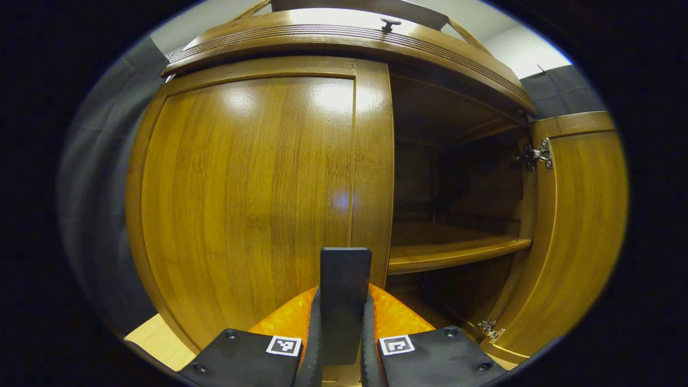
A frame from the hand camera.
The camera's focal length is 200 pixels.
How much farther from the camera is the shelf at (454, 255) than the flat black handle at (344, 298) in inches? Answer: 2.8
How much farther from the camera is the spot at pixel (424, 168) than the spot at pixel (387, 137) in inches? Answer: 15.5
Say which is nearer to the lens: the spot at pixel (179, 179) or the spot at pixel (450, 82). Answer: spot at pixel (179, 179)
